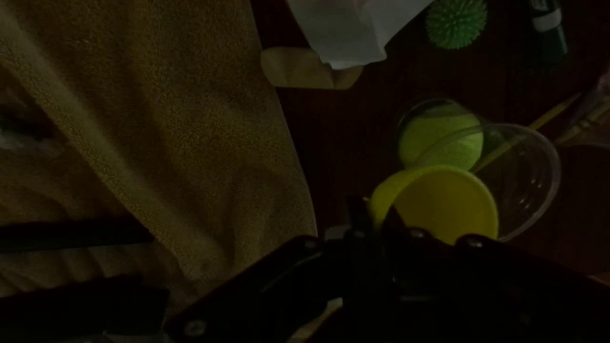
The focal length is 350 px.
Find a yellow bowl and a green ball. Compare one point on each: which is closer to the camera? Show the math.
Yellow bowl: at (452, 211), depth ≈ 18.1 cm
Green ball: at (456, 19), depth ≈ 22.8 cm
Depths: 18.1 < 22.8
Answer: yellow bowl
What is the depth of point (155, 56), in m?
0.25
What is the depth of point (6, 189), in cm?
30.3
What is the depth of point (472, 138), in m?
0.24
